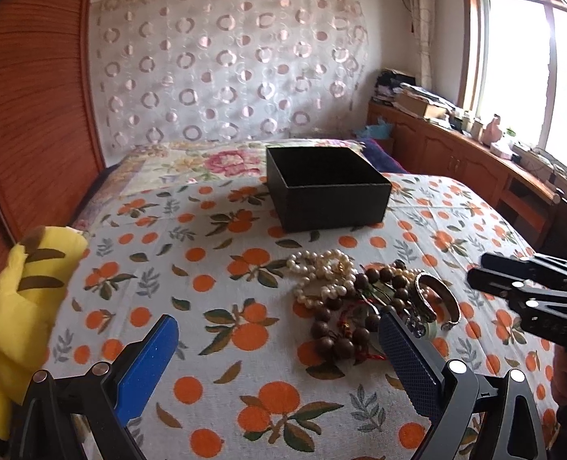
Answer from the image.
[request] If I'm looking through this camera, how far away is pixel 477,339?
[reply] Roughly 16.5 cm
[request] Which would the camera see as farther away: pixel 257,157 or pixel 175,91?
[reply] Pixel 175,91
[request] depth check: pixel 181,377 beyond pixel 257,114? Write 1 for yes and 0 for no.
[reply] 0
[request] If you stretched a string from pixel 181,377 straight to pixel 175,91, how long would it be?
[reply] Roughly 211.9 cm
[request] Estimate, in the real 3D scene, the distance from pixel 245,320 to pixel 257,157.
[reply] Roughly 108.8 cm
